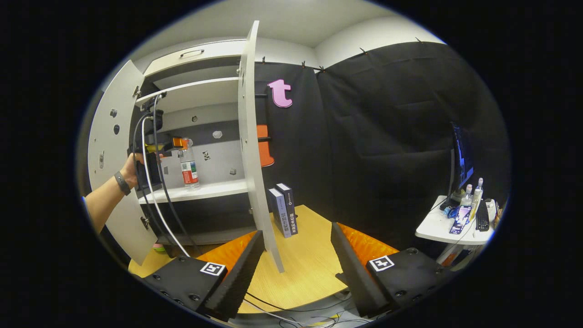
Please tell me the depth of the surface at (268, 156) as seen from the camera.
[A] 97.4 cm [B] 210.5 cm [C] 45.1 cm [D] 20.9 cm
[A] 97.4 cm

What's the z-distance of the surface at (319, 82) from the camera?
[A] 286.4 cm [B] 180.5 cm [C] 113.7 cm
[C] 113.7 cm

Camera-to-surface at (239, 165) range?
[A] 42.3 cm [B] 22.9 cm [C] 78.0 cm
[C] 78.0 cm

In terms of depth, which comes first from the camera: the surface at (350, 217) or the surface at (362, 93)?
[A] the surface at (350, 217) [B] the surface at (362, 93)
[B] the surface at (362, 93)

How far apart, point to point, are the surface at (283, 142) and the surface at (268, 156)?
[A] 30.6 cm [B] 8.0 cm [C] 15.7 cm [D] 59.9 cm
[C] 15.7 cm

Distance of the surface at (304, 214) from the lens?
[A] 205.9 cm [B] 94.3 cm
[B] 94.3 cm

